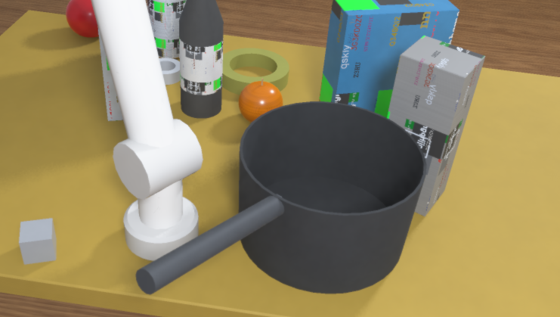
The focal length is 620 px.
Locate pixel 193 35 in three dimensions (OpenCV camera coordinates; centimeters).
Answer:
(-11.5, -16.2, 82.3)

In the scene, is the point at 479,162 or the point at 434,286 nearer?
the point at 434,286

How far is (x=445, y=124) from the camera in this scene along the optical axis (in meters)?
0.69

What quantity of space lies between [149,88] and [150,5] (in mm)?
437

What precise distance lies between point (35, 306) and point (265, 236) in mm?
1038

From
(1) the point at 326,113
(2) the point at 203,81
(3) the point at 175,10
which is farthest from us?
(3) the point at 175,10

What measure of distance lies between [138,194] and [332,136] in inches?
10.21

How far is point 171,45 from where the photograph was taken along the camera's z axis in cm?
101.1

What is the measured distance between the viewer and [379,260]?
650mm

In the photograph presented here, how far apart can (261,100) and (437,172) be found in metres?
0.27

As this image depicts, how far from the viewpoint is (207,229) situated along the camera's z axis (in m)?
0.72

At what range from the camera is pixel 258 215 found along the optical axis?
0.57 metres

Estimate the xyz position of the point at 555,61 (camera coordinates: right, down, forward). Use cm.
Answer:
(119.9, -42.1, 270.0)

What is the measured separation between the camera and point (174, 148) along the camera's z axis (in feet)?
2.03

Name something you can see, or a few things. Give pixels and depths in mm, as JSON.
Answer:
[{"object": "box", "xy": [434, 106], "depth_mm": 685}, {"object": "block", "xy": [38, 240], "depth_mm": 646}, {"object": "pot", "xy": [318, 176], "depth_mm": 808}]

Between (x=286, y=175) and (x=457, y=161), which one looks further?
(x=457, y=161)

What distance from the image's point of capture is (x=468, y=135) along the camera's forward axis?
0.92m

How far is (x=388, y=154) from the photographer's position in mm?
742
